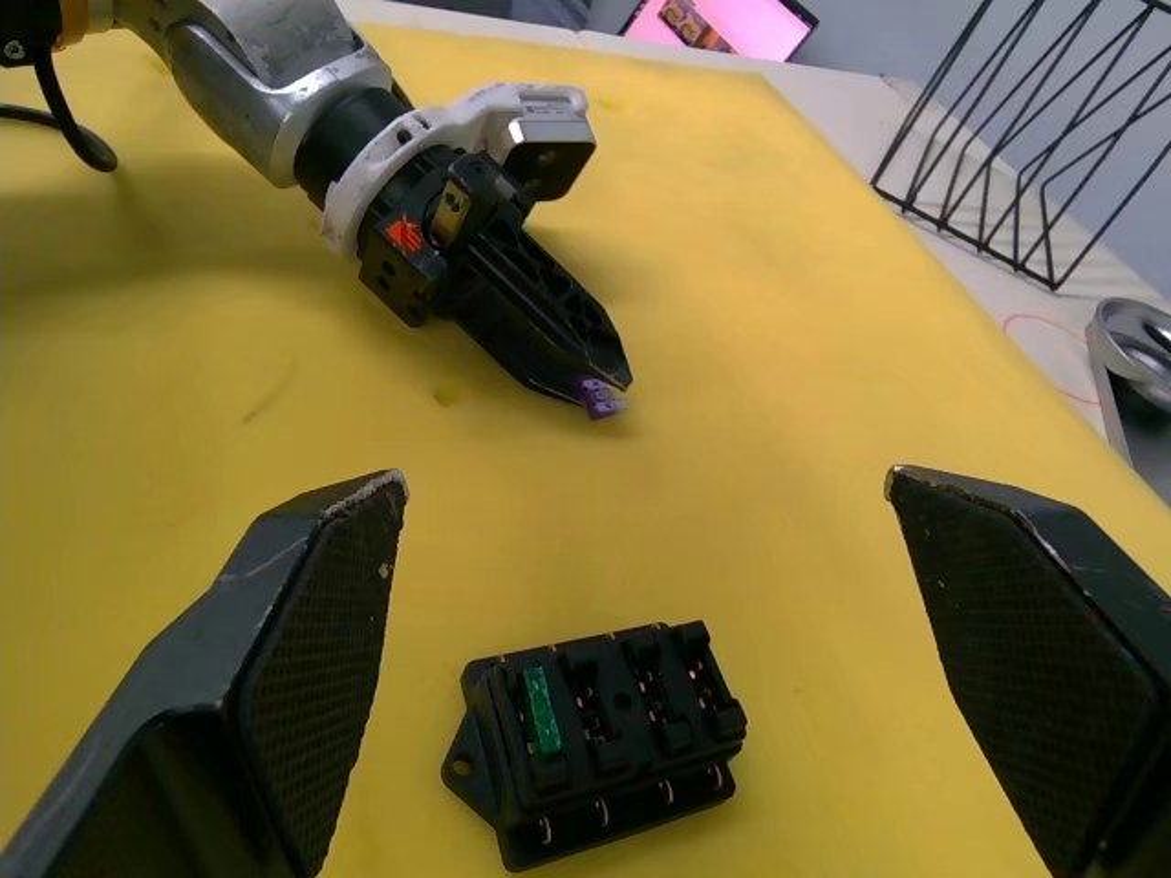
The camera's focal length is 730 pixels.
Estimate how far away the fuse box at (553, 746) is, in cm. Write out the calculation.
Physical size ≈ 7.4 cm
Edge pixels: (445, 783), (728, 688)
Size in the image = √((728 - 445)² + (783 - 688)²) = 299 px
Distance from the camera = focal length × physical size / size in the image = 730 × 7.4 / 299 = 18.1 cm
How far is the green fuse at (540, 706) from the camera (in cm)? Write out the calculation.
Physical size ≈ 2.2 cm
Edge pixels: (531, 667), (552, 754)
Size in the image = √((552 - 531)² + (754 - 667)²) = 89 px
Distance from the camera = focal length × physical size / size in the image = 730 × 2.2 / 89 = 18.0 cm
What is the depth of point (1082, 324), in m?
0.530
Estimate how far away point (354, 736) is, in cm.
8.2
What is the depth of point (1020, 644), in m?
0.075
